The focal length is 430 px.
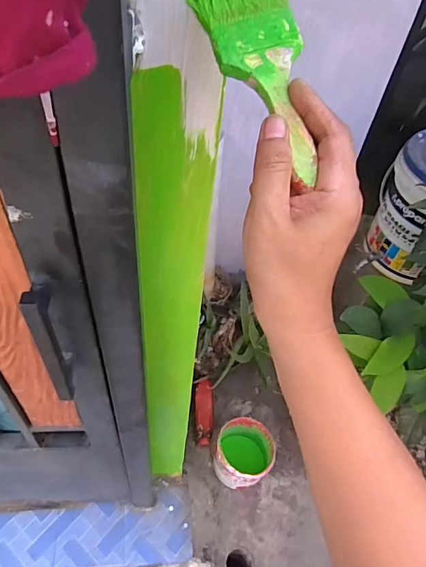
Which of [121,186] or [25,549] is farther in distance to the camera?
[25,549]

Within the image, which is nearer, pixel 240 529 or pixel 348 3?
pixel 348 3

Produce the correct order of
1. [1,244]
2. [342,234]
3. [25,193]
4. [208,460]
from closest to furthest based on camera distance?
[342,234]
[25,193]
[1,244]
[208,460]

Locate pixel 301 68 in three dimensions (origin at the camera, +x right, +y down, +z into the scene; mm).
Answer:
(231, -572, 1135)

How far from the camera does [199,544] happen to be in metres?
1.292

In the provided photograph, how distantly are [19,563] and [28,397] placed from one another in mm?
835

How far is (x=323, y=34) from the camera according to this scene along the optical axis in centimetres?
109.1

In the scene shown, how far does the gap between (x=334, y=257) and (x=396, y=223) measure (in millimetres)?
1099

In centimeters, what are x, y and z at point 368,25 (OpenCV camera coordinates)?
(39.3, -65.8, 109.7)

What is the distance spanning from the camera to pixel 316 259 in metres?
0.252

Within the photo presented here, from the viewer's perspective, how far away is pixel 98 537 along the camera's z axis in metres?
1.275

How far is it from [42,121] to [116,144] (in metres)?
0.060

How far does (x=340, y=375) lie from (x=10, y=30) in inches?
9.47

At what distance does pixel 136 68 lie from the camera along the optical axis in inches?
14.87

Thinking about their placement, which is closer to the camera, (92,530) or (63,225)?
(63,225)

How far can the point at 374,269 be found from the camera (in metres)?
1.356

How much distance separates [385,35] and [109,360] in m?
1.084

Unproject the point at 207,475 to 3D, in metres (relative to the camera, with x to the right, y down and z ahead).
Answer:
(-0.022, 0.635, 1.437)

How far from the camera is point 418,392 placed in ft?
2.912

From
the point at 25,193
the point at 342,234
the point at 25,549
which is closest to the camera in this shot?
the point at 342,234

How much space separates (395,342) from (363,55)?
776mm

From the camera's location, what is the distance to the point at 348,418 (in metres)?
0.268

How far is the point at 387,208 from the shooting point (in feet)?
4.207
